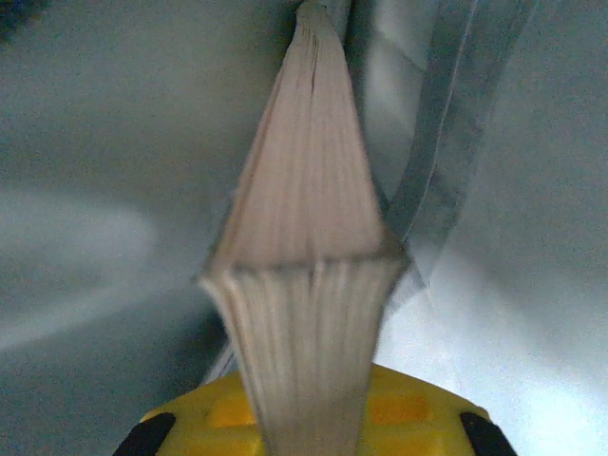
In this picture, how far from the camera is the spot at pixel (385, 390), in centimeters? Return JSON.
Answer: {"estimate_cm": 7.1}
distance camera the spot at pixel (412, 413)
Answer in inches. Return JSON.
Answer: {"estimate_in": 2.6}
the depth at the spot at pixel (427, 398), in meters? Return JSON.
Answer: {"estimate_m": 0.068}
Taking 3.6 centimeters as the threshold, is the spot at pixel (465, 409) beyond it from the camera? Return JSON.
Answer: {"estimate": true}
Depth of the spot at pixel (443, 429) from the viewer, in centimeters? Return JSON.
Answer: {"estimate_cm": 5.8}
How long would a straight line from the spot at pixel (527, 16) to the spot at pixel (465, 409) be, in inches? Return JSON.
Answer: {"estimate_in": 4.9}
